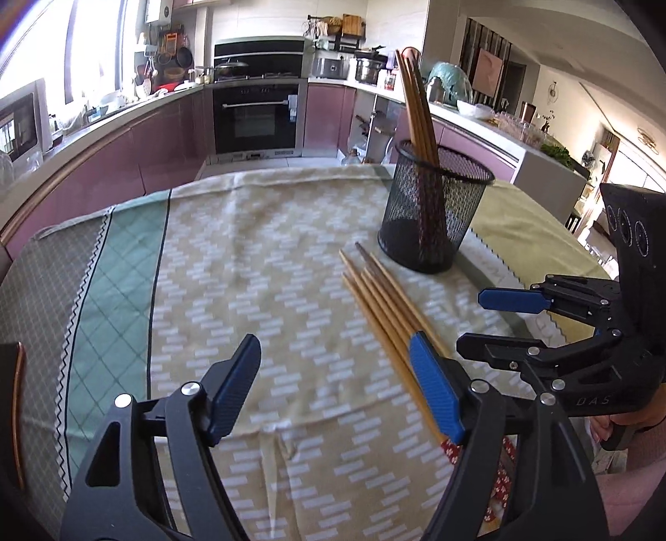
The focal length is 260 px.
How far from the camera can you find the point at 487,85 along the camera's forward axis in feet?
7.838

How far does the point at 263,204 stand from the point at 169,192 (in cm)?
12.1

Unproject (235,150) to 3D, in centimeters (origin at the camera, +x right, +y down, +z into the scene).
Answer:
(-89.7, -107.8, 203.1)

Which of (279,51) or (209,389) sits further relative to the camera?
(279,51)

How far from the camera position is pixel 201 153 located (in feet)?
5.976

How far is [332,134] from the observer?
2.163 metres

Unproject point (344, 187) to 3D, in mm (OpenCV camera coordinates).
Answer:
(13, -100, 305)

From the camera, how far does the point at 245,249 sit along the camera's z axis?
21.4cm

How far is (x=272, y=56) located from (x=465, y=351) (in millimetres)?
2692

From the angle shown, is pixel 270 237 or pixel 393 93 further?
pixel 393 93

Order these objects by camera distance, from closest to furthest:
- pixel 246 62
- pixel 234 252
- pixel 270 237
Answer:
1. pixel 234 252
2. pixel 270 237
3. pixel 246 62

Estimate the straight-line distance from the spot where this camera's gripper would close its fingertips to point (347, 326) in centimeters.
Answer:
4.3

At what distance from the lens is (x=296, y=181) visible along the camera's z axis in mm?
293

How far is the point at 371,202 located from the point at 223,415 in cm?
27.1

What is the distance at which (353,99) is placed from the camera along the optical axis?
5.870 ft

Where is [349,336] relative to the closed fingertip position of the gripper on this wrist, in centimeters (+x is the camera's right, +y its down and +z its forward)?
(1.0, 1.0, 3.6)

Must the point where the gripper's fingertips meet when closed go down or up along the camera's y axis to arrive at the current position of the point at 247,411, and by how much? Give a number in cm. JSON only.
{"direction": "down", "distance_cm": 4.4}

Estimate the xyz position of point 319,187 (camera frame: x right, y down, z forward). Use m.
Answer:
(-0.018, -0.099, 0.297)

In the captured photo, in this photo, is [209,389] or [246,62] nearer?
[209,389]

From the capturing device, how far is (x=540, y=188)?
622mm

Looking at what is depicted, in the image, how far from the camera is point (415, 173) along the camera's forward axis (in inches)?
6.81

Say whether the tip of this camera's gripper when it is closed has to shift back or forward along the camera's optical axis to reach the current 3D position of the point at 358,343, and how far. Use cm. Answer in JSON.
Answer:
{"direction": "forward", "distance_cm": 3.2}

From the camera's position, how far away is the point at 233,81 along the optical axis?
1.571m

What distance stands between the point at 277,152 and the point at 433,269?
7.538 feet

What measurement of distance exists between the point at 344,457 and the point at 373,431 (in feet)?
0.073

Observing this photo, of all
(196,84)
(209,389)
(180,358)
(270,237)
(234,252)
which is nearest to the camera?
(209,389)

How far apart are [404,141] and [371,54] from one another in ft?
6.474
